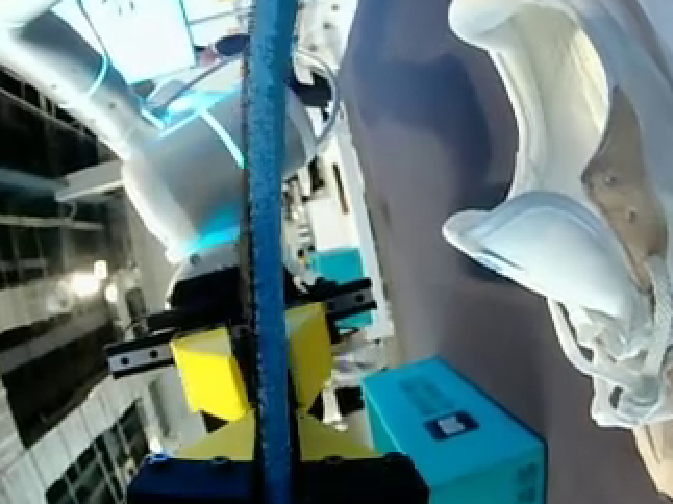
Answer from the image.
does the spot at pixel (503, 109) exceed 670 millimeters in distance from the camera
Nope.
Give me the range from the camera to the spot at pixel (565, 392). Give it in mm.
351 millimeters.
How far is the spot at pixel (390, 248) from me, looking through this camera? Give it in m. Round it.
0.92 meters.
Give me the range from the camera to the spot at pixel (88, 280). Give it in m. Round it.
6.37 meters.
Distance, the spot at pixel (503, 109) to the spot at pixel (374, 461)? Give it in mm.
359 millimeters.
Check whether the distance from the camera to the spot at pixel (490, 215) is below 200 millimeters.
Yep.
